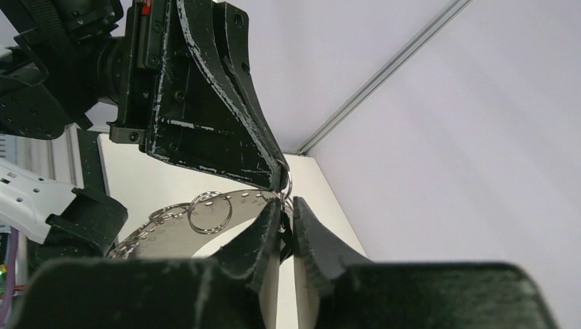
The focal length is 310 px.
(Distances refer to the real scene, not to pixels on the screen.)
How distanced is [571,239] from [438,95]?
436 mm

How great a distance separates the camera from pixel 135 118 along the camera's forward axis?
186mm

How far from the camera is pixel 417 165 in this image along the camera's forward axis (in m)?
0.867

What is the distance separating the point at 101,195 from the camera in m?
0.413

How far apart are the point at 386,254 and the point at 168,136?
0.866 meters

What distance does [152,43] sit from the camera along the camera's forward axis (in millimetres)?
170

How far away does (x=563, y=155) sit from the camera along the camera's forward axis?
2.148ft

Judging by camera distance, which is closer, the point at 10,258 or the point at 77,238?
the point at 77,238

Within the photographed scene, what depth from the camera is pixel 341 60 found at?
2.752ft

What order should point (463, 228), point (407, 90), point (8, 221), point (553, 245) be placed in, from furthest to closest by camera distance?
point (407, 90) > point (463, 228) > point (553, 245) > point (8, 221)

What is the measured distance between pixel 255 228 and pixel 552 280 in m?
0.833

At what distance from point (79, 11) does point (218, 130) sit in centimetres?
13.7

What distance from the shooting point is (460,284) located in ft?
0.103

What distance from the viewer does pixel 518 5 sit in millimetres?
722

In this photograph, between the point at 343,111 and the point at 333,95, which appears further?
the point at 343,111

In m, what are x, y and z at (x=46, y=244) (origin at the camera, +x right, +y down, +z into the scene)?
(-0.293, 0.096, 0.364)

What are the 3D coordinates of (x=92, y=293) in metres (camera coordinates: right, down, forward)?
(-0.020, 0.013, 0.031)
